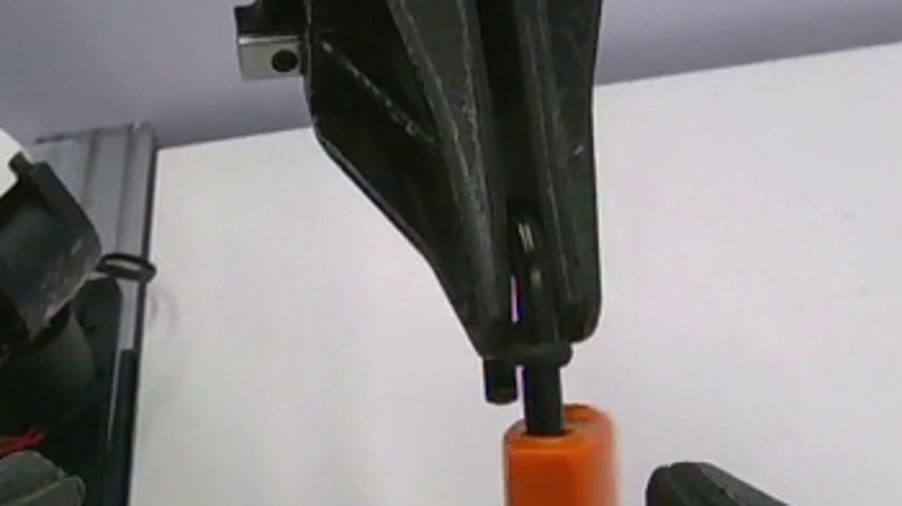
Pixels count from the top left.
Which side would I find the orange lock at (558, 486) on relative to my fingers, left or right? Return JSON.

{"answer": "right"}

